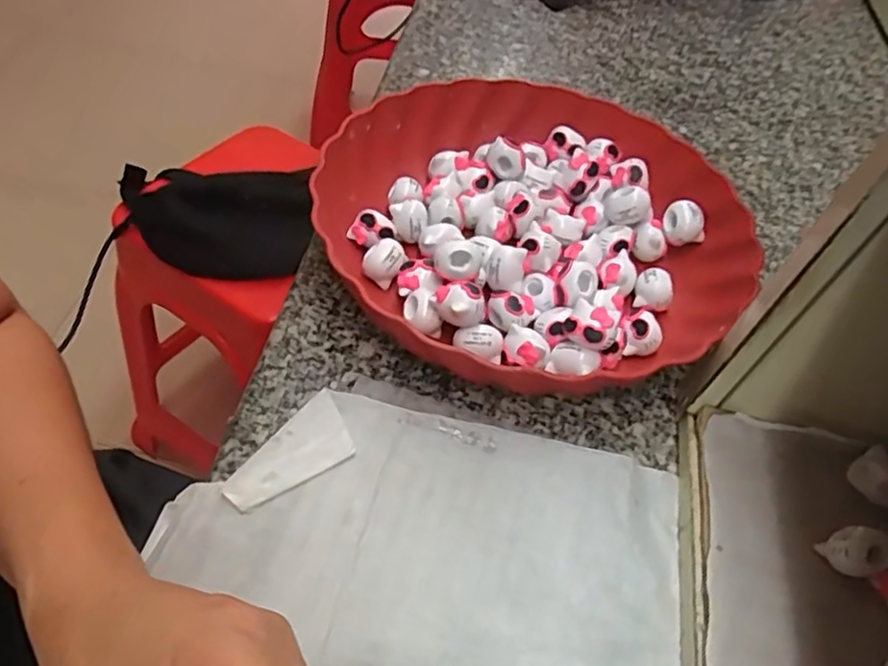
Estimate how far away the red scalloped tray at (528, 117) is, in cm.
37.5
